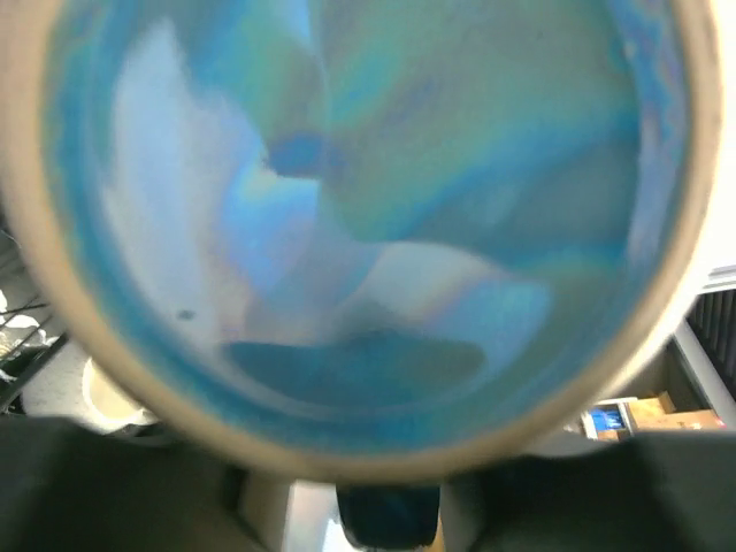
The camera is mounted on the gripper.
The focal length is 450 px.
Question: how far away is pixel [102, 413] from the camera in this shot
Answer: It's 39.3 cm away.

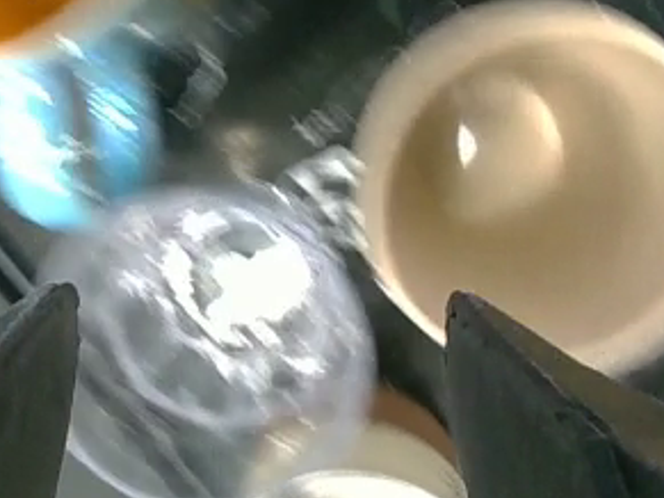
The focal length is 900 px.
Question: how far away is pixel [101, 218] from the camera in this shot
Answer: It's 22.1 cm away.

